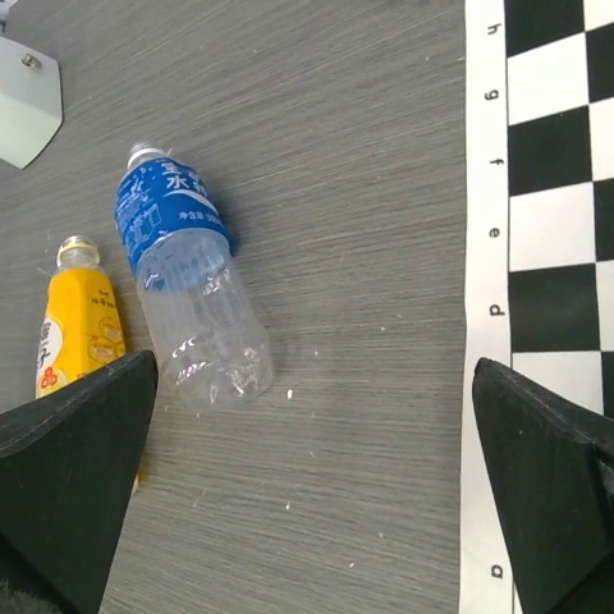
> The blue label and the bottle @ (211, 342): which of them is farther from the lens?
blue label
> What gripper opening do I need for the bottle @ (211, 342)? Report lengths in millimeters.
60
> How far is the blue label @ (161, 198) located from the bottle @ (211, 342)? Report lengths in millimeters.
110
